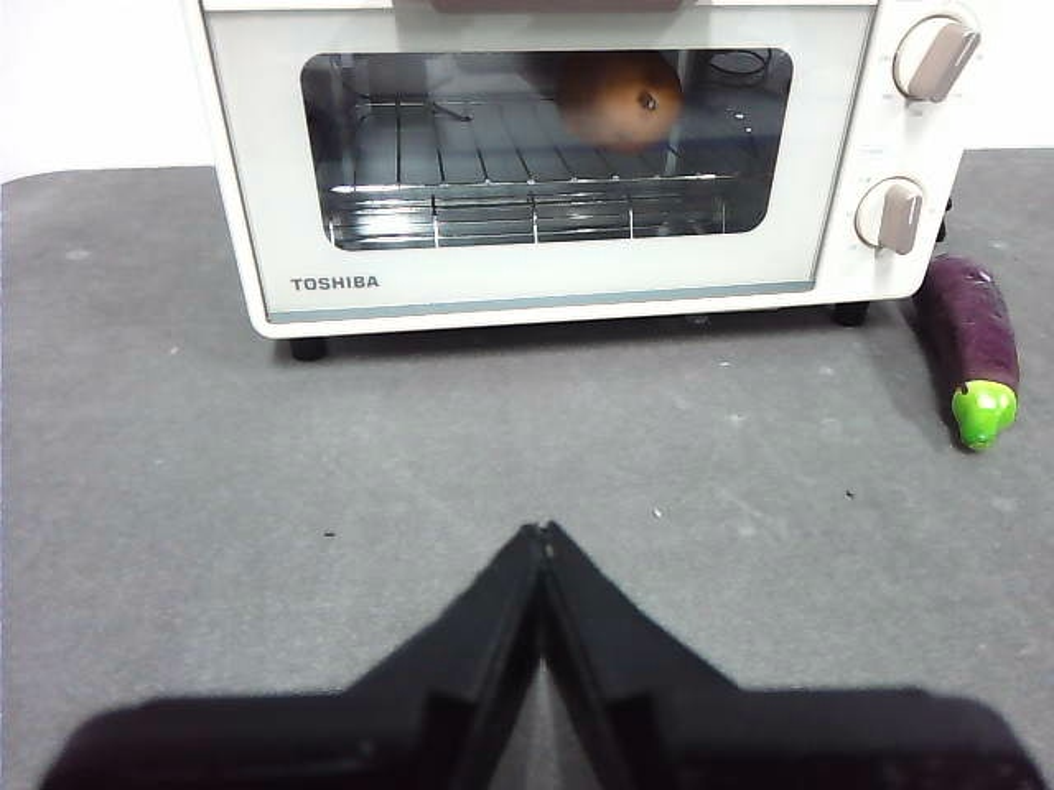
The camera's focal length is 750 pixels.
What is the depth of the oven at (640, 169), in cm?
36.0
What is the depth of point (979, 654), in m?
0.253
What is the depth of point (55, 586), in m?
0.274
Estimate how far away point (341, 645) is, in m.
0.254
